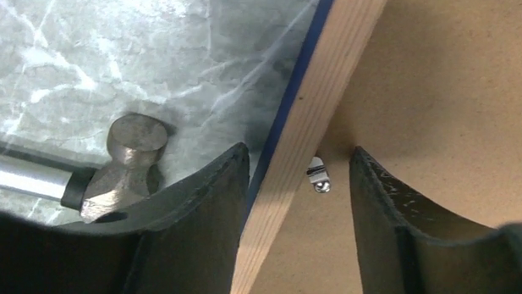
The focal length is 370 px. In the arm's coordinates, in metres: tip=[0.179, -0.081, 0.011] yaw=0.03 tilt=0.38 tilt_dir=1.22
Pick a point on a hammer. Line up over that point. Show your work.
Hammer: at (94, 191)
Spot straight below the gripper: (298, 151)
Gap right in the picture: about -0.079 m
Gap up in the picture: about -0.008 m
Picture right, in the arm's axes = (cos(yaw), sin(yaw)) = (cos(0.03), sin(0.03)) = (1.000, 0.030)
Picture up, in the arm's axes = (-sin(yaw), cos(yaw)) = (-0.030, 1.000)
Move = gap right * picture right + gap up * picture up = -0.079 * (1.000, 0.030) + (-0.008) * (-0.030, 1.000) = (-0.079, -0.010) m
Goal = tip + move = (0.179, -0.081) + (-0.079, -0.010) = (0.100, -0.091) m
Distance to move = sqrt((-0.079)^2 + (-0.010)^2) = 0.080 m
Lined up to begin with (within 0.02 m)? 0.080 >= 0.02, so no
